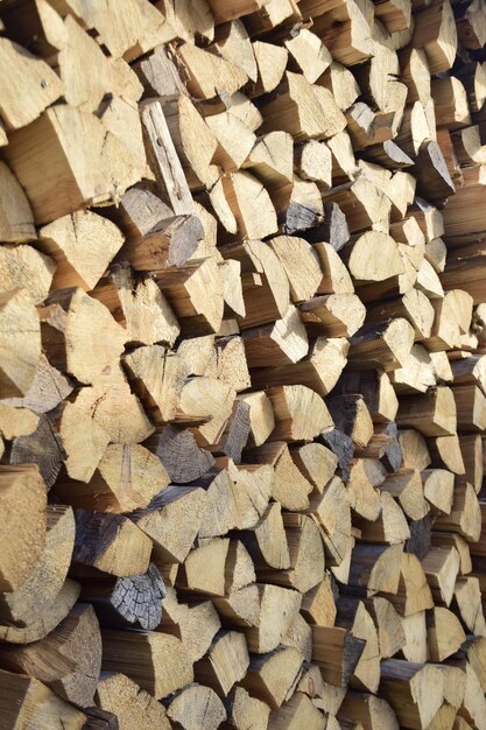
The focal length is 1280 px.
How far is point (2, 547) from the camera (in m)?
1.554
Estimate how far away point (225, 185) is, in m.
2.111
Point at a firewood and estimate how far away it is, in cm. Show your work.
Pixel: (76, 159)
Opposite edges: (18, 176), (141, 139)
Apparent size = sqrt((141 - 18)^2 + (176 - 139)^2) = 128 px
True size ≈ 17.0 cm
Depth = focal length * true size / apparent size = 1280 * 17.0 / 128 = 170.0 cm
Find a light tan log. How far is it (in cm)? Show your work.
Pixel: (309, 367)
Opposite edges: (254, 386), (346, 355)
Apparent size = sqrt((346 - 254)^2 + (386 - 355)^2) = 97 px
True size ≈ 17.2 cm
Depth = focal length * true size / apparent size = 1280 * 17.2 / 97 = 227.0 cm
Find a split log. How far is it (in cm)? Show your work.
Pixel: (147, 660)
Opposite edges: (103, 641), (192, 678)
Apparent size = sqrt((192 - 103)^2 + (678 - 641)^2) = 96 px
True size ≈ 13.7 cm
Depth = focal length * true size / apparent size = 1280 * 13.7 / 96 = 182.7 cm
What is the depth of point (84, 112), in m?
1.724
